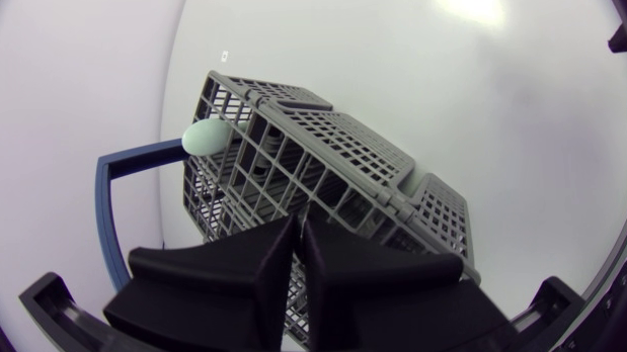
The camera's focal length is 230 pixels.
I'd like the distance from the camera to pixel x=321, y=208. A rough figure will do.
About 12 centimeters
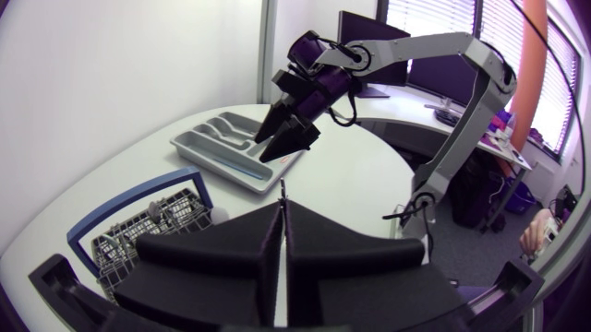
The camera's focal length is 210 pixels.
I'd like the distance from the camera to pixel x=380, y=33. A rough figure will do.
About 114 centimeters
